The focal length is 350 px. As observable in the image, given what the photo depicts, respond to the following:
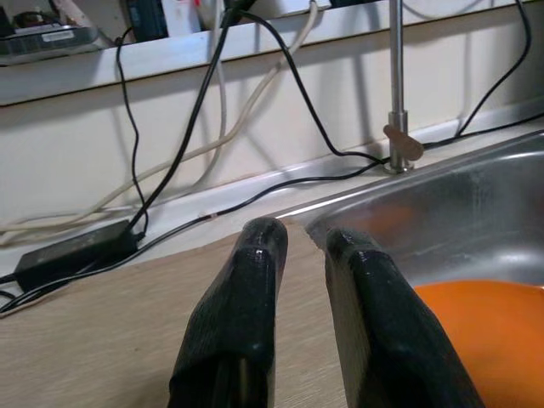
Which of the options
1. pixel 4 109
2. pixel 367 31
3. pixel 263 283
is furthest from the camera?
pixel 367 31

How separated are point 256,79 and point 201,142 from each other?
0.109 m

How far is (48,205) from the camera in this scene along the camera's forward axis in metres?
0.424

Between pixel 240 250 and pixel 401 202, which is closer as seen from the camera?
pixel 240 250

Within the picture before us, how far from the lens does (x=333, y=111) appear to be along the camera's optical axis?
501 mm

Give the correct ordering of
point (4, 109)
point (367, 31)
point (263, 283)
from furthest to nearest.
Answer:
point (367, 31) → point (4, 109) → point (263, 283)

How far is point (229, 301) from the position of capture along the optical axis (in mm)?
63

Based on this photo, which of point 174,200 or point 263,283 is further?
point 174,200

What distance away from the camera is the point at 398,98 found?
46.7cm

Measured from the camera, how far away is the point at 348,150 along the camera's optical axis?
51.9 centimetres

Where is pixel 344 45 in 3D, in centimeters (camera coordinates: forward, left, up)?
(46.6, -9.7, 22.2)

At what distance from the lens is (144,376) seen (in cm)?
24.1

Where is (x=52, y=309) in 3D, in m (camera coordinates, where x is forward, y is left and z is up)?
(0.325, 0.210, -0.097)

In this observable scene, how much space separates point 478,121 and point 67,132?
0.615 metres

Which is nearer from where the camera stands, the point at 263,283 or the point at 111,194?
the point at 263,283

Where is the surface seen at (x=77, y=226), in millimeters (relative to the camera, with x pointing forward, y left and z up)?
(431, 247, -24)

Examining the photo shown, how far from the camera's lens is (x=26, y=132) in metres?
0.388

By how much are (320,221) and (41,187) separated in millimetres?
341

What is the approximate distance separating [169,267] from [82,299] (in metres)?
0.086

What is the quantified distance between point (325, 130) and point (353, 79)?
81 mm

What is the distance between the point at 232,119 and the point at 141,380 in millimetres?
320

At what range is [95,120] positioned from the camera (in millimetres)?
404

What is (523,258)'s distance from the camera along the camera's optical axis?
51.7 centimetres
